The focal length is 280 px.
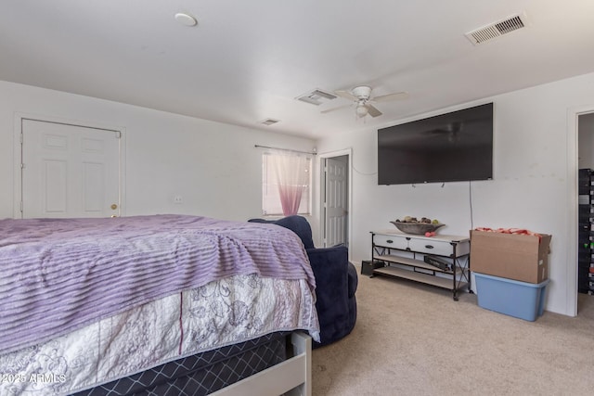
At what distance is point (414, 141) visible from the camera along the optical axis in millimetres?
3941

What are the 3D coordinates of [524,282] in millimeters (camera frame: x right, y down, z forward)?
(2151, 797, 2621)

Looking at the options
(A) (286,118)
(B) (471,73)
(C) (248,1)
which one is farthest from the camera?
(A) (286,118)

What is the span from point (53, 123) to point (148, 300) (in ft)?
10.5

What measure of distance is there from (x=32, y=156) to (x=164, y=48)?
6.82 feet

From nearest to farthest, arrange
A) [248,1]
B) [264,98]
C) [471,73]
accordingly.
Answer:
[248,1], [471,73], [264,98]

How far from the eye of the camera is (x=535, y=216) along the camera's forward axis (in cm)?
296

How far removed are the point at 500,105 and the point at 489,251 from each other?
66.9 inches

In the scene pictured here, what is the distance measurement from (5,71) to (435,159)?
188 inches

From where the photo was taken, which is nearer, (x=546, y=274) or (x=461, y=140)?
(x=546, y=274)

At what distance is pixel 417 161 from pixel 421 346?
2.53m

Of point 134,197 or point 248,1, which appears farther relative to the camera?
point 134,197

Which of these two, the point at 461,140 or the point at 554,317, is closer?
the point at 554,317

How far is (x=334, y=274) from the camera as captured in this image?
2.06 meters

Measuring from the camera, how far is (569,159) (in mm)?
2750

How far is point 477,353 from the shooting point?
2.03m

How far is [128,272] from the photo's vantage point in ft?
3.38

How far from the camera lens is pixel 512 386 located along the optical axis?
1.68 meters

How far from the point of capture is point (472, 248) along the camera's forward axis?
3.01 m

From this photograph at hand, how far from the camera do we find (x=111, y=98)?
3334 millimetres

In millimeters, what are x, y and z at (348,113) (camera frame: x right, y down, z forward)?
(725, -1188, 3906)

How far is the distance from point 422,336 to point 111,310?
2260 millimetres

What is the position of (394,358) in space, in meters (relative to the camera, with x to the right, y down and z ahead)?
(0.69, 1.13, 1.96)
